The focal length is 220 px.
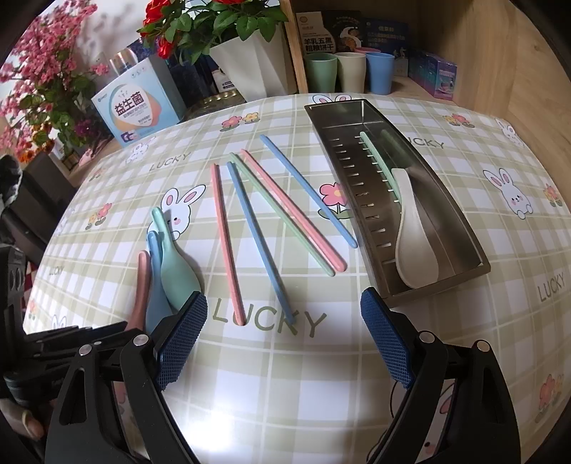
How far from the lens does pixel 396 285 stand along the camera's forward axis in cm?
15.8

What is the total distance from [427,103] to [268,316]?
49.5 centimetres

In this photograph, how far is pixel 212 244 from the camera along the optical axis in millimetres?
218

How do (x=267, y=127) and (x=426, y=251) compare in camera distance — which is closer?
(x=426, y=251)

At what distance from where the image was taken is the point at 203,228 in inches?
9.16

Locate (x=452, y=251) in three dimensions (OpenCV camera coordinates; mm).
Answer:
(150, 12, 151)

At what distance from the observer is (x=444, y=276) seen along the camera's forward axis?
0.150 m

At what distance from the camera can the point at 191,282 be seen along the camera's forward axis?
0.605ft

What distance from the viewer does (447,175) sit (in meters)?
0.209

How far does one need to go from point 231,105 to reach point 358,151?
415mm

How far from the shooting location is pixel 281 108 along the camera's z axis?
35.8 cm

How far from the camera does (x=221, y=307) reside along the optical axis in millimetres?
178

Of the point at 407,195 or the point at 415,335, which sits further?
the point at 407,195

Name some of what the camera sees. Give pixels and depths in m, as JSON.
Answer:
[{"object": "steel tray", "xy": [460, 221], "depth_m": 0.133}, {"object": "white flower pot", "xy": [250, 67], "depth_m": 0.339}, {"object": "green chopstick", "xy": [378, 160], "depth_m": 0.232}, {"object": "printed box", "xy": [142, 106], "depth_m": 0.458}, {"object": "white spoon", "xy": [414, 246], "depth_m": 0.150}]

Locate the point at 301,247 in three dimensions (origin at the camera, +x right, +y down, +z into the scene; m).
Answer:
(0.017, 0.009, 0.196)

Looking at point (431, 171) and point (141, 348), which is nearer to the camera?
point (141, 348)

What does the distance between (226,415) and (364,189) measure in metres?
0.247

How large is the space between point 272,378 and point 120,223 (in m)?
0.310
